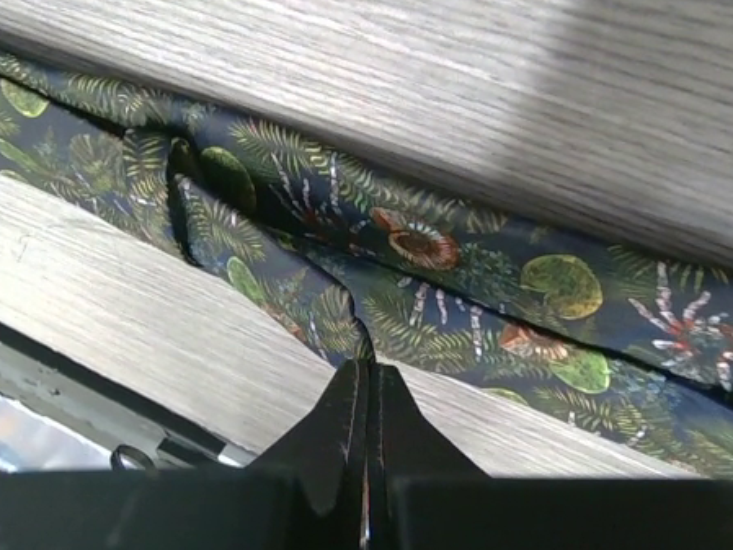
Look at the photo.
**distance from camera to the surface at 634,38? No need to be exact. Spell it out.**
ten centimetres

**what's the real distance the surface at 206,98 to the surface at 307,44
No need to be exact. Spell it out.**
four centimetres

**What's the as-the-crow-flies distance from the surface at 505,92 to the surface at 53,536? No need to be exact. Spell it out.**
eleven centimetres

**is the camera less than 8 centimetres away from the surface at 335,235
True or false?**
false

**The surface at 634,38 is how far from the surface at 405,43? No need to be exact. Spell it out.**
four centimetres

